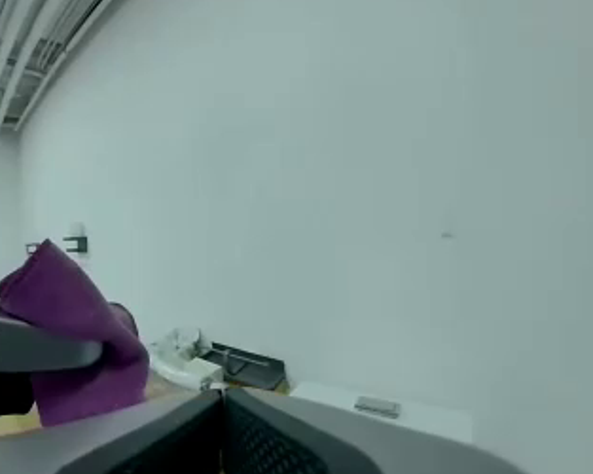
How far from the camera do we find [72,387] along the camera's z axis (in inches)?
5.21

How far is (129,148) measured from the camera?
1.175m

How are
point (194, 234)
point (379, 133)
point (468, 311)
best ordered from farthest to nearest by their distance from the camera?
point (194, 234)
point (379, 133)
point (468, 311)

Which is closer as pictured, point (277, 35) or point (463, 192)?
point (463, 192)

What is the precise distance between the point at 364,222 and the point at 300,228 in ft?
0.576

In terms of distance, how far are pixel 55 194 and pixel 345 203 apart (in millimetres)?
2164

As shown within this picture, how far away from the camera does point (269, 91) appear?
2.730 ft

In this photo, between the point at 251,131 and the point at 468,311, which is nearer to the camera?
the point at 468,311

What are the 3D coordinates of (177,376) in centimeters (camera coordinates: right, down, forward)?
(-33.6, 41.7, 73.3)

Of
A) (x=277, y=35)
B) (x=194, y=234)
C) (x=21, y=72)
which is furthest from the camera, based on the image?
(x=21, y=72)

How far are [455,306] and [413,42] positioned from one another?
0.625m

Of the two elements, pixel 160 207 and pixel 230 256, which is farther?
pixel 160 207

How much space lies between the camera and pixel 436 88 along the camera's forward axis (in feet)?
2.089

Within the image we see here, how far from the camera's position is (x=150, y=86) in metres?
1.099

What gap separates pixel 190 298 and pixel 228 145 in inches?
22.60

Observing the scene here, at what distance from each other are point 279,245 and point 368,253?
9.92 inches

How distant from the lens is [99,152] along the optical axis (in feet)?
4.335

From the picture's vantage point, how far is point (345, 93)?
0.734 meters

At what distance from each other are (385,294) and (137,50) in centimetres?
154.4

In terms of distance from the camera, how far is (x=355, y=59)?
716mm

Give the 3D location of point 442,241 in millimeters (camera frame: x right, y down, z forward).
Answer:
(330, 8, 644)

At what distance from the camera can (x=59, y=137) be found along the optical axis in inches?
65.12

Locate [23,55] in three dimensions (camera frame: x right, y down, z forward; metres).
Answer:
(-2.008, -1.508, 1.364)
